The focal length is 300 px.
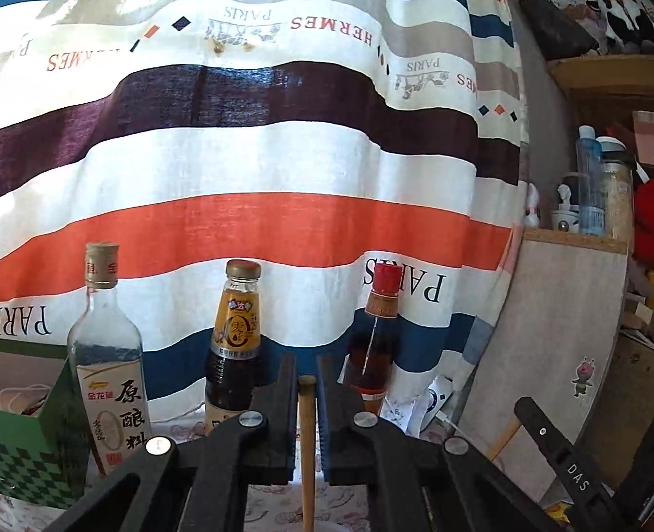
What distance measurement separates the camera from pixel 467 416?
39.3 centimetres

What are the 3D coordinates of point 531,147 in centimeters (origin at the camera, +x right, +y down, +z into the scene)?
(30.8, -17.9, 34.1)

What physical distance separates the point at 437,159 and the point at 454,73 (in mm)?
125

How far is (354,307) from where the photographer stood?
347mm

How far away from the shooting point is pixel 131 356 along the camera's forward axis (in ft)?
0.65

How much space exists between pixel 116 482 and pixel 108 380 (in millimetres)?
198

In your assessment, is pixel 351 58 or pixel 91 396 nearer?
pixel 91 396

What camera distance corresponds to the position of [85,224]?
199 millimetres

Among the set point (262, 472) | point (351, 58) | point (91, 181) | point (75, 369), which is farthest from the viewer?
point (351, 58)

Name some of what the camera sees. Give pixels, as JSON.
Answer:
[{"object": "chopstick", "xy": [306, 465]}]

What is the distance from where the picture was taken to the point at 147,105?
196 millimetres

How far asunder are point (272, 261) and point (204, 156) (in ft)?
0.39

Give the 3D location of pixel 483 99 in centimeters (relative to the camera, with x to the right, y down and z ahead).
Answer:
(24.5, -25.9, 36.2)

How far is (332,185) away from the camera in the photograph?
10.10 inches

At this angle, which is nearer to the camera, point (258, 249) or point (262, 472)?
point (262, 472)

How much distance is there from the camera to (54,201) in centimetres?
19.5

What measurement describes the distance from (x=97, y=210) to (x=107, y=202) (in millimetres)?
12

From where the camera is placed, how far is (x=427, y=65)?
0.31 meters
